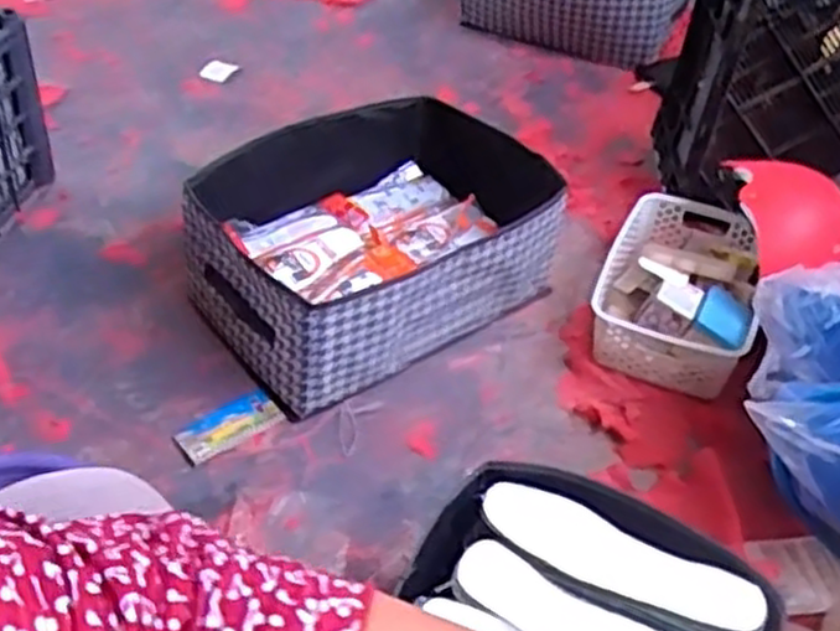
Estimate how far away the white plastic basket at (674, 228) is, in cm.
123.5
